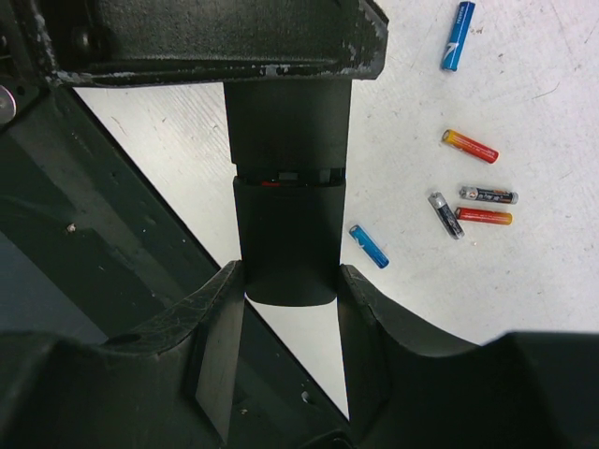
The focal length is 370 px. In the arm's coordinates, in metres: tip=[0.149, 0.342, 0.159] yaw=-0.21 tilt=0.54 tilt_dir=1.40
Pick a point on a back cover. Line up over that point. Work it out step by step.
Back cover: at (285, 234)
Spot straight below the gripper: (290, 269)
Gap right in the picture ~ 0.000 m
Gap up in the picture ~ 0.020 m
Picture right, in the arm's axes = (cos(yaw), sin(yaw)) = (cos(-0.21), sin(-0.21)) = (0.978, -0.208)
Picture up, in the arm's axes = (-sin(yaw), cos(yaw)) = (0.208, 0.978)
Move = gap right * picture right + gap up * picture up = 0.000 * (0.978, -0.208) + 0.020 * (0.208, 0.978) = (0.004, 0.020) m
Goal = tip + move = (0.149, 0.342) + (0.004, 0.020) = (0.153, 0.362) m
Length of the move = sqrt(0.004**2 + 0.020**2) = 0.02040 m
Already lined up (within 0.02 m)? 0.02040 >= 0.02, so no
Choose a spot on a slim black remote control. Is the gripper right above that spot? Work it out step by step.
Slim black remote control: at (288, 131)
Spot straight below the gripper: (290, 269)
Gap right in the picture ~ 0.001 m
Gap up in the picture ~ 0.057 m
Picture right, in the arm's axes = (cos(yaw), sin(yaw)) = (cos(-0.21), sin(-0.21)) = (0.978, -0.208)
Picture up, in the arm's axes = (-sin(yaw), cos(yaw)) = (0.208, 0.978)
Move = gap right * picture right + gap up * picture up = 0.001 * (0.978, -0.208) + 0.057 * (0.208, 0.978) = (0.013, 0.056) m
Goal = tip + move = (0.149, 0.342) + (0.013, 0.056) = (0.162, 0.398) m
Length of the move = sqrt(0.013**2 + 0.056**2) = 0.057 m
Lined up (within 0.02 m)? 0.057 >= 0.02, so no
